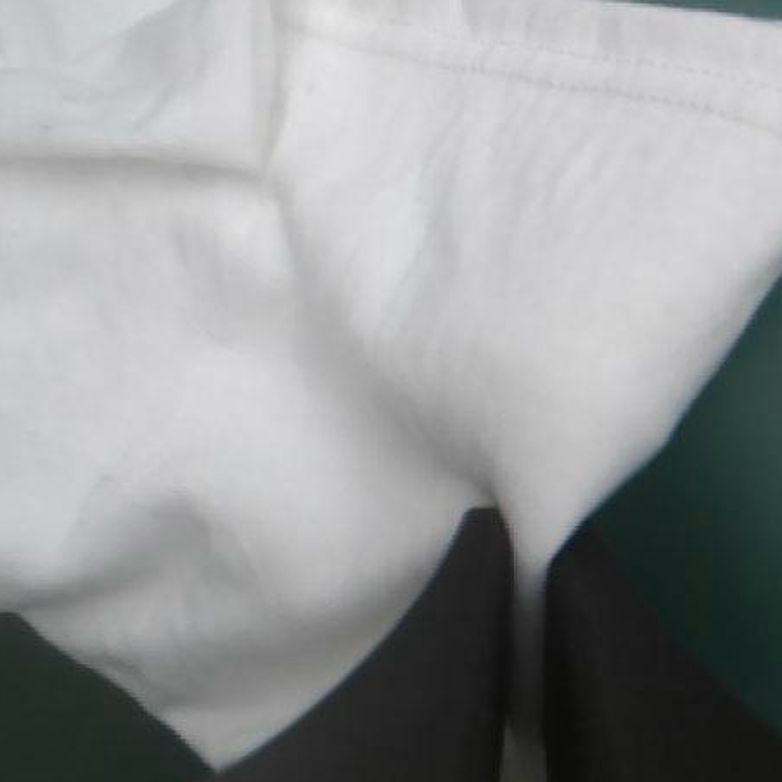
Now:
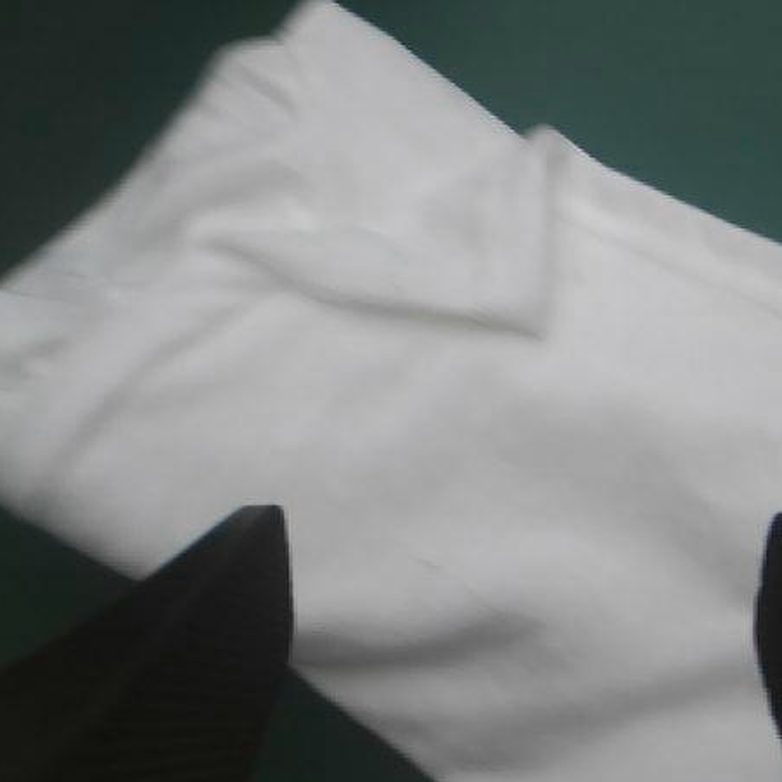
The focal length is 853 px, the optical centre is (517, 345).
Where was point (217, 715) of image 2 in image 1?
on the gripper
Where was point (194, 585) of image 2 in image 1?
on the gripper
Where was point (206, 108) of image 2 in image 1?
out of view
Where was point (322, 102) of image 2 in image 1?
out of view
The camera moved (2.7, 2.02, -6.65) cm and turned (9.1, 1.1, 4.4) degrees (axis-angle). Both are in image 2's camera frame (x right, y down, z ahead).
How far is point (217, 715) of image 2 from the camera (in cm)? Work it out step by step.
Same point in image 1: it moves with the camera, so can't triangulate
Estimated depth ≈ 9.6 cm
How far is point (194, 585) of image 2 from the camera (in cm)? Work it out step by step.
Same point in image 1: it moves with the camera, so can't triangulate
Estimated depth ≈ 9.4 cm
